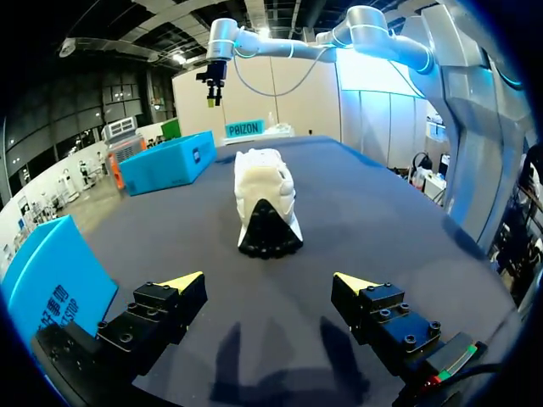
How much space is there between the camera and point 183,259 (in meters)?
0.251

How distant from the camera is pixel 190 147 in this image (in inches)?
21.51

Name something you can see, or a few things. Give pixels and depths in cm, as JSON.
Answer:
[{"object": "shoe", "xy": [264, 199], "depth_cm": 21.0}]

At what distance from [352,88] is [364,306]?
2171 millimetres

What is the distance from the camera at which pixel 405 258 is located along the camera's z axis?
19.4cm

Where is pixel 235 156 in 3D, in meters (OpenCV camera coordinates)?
(-0.160, -0.238, 0.798)

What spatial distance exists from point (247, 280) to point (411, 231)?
0.899 feet

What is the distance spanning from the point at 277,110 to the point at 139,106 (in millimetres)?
6205

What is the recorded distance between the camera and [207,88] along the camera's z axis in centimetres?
210.0

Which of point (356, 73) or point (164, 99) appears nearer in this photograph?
point (356, 73)

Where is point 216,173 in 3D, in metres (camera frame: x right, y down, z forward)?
(-0.185, -0.120, 0.599)

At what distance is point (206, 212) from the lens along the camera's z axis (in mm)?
370

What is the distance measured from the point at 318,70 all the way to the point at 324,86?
0.231 m

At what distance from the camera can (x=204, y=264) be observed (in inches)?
9.39

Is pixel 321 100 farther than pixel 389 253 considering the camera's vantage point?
Yes

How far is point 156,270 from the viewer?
0.230m

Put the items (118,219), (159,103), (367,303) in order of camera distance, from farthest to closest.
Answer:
1. (159,103)
2. (118,219)
3. (367,303)

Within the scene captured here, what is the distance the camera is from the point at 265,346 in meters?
0.134
